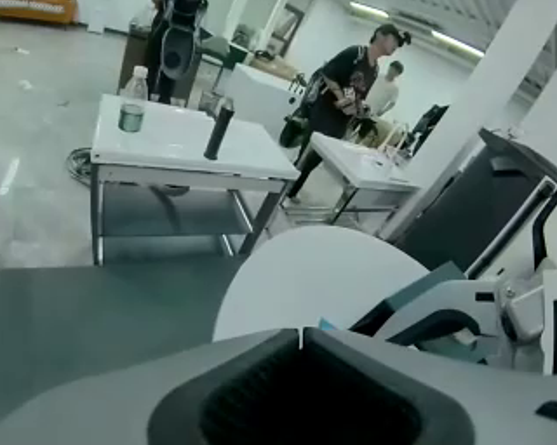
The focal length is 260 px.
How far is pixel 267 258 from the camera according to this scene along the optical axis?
0.360 meters

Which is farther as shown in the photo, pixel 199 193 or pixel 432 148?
pixel 432 148

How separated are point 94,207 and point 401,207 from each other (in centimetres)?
189.9

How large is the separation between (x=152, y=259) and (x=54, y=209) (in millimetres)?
767

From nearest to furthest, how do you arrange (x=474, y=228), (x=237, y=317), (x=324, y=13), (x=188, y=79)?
1. (x=237, y=317)
2. (x=474, y=228)
3. (x=188, y=79)
4. (x=324, y=13)

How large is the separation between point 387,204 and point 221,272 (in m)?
1.173

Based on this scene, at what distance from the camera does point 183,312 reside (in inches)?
38.34

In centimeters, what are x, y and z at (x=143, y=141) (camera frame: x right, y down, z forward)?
(-41.3, -24.0, 74.2)

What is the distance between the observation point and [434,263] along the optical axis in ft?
4.201

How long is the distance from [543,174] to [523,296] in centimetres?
123.7

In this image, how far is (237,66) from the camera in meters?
3.418

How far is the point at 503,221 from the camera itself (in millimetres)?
963

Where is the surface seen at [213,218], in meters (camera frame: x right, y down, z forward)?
(-0.300, -0.019, 1.202)

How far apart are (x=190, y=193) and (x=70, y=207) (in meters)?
0.835

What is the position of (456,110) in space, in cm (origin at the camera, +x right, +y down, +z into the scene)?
(120.8, -75.6, 146.7)

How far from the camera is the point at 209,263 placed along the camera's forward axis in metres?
1.185

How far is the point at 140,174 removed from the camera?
73.2 centimetres

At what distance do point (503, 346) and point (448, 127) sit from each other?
1898 mm

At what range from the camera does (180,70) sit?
205.8cm

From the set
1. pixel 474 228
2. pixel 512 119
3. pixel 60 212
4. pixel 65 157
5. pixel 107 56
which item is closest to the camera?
pixel 474 228

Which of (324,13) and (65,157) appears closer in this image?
(65,157)

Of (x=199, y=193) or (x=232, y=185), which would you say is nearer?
(x=232, y=185)

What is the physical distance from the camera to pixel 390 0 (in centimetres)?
388.6
